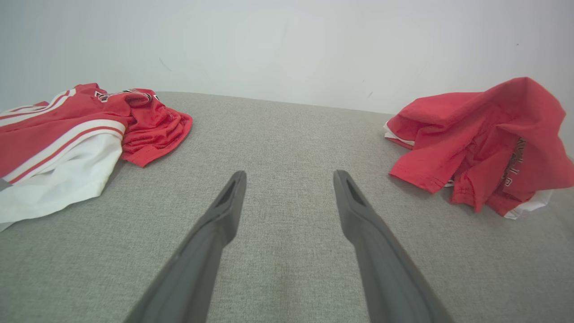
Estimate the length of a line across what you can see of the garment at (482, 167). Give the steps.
Real span ≈ 15.2 cm
Endpoints: (466, 92), (491, 208)
Span in pixels = √((491 − 466)² + (208 − 92)²) = 119 px
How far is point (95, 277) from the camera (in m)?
0.165
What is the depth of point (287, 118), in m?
0.400
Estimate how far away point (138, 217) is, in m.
0.206
